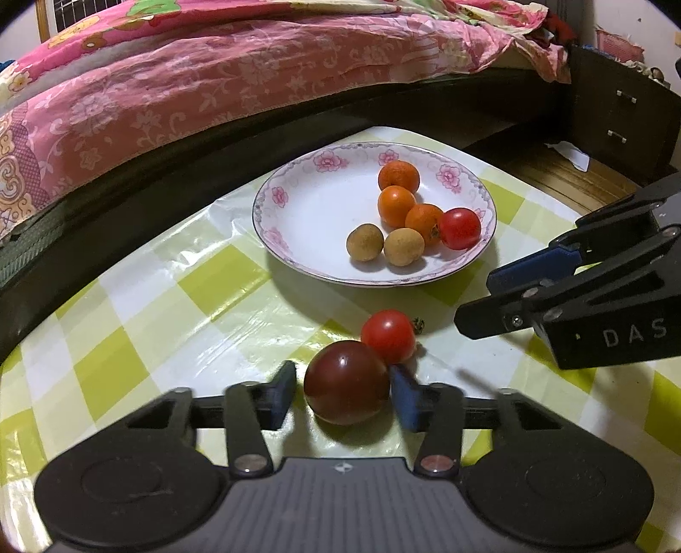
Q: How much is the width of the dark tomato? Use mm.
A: 39
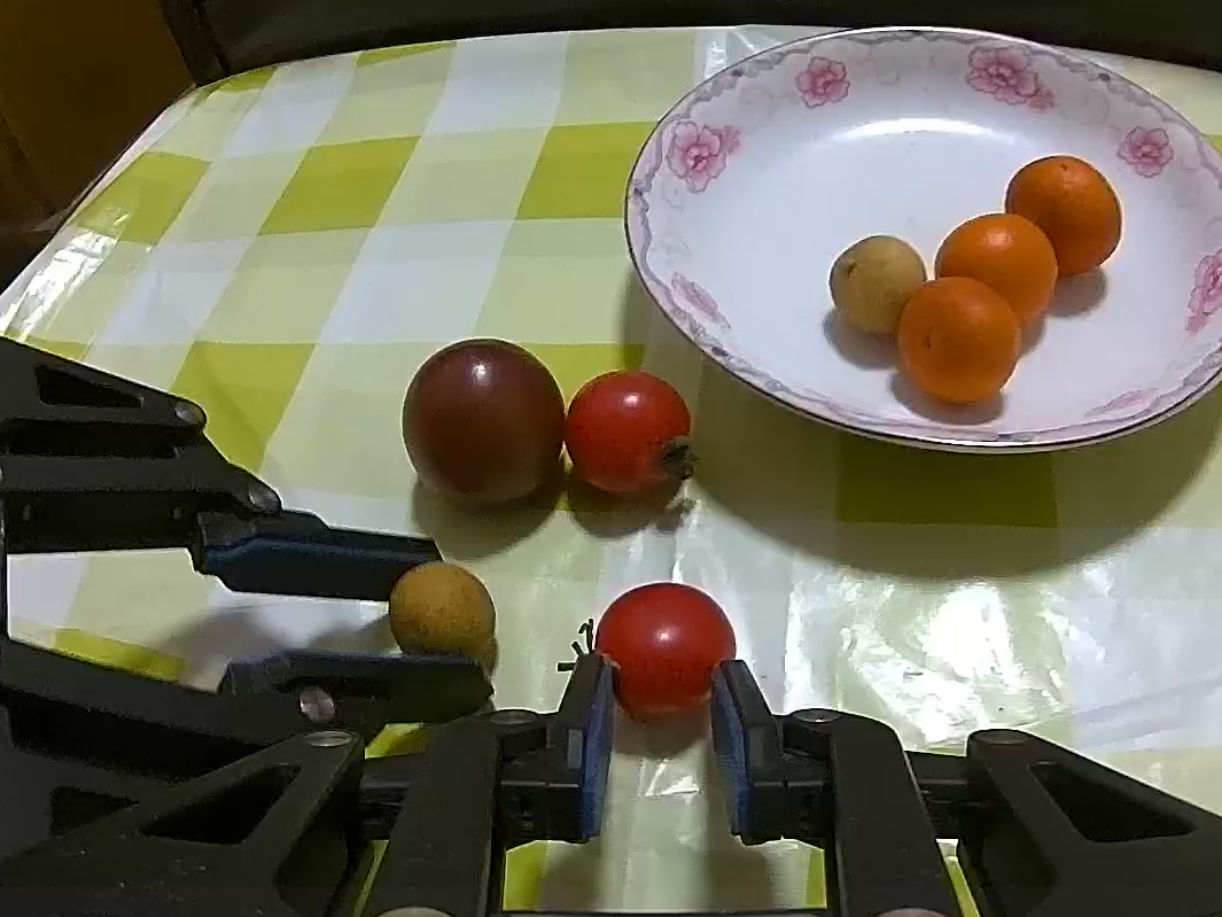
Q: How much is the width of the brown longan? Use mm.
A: 21
